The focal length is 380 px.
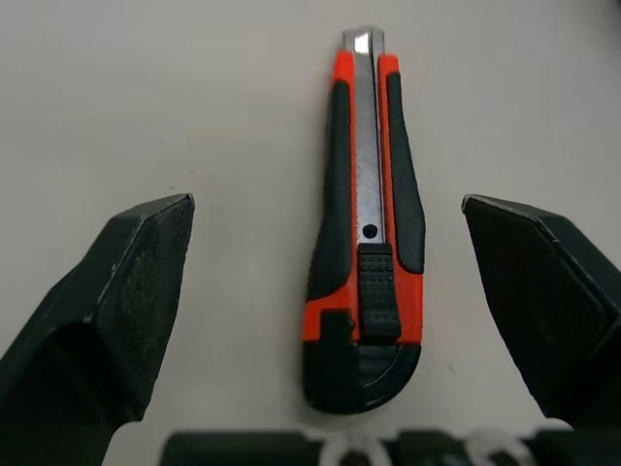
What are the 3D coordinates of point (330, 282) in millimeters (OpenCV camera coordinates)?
(6, 17, 129)

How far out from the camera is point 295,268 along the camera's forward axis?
0.140 meters

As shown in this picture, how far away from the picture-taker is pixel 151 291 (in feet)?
0.231

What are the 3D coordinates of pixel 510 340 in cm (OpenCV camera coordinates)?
(4.2, 2.3, 7.9)

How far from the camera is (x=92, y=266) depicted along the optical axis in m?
0.061

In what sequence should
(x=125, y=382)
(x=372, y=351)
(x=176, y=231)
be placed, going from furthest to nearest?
(x=372, y=351)
(x=176, y=231)
(x=125, y=382)

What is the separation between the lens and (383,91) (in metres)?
0.168

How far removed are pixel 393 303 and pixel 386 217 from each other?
0.032m

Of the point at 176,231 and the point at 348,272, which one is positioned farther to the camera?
the point at 348,272

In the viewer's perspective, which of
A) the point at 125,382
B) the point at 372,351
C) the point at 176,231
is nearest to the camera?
the point at 125,382

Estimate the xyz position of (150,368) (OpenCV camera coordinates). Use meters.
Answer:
(-0.030, 0.026, 0.071)

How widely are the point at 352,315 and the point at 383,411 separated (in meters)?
0.031

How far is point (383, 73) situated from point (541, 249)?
12.9 cm

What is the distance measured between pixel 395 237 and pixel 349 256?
1.8 cm

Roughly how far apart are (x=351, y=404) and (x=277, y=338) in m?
0.032

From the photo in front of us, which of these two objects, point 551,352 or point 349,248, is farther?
point 349,248

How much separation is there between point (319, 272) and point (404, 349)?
37 millimetres

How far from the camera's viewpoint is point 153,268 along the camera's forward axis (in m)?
0.071

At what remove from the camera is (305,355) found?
4.82 inches

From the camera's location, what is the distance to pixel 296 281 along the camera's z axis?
0.137m

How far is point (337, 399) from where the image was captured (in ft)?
0.370

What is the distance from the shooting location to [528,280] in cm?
7.2
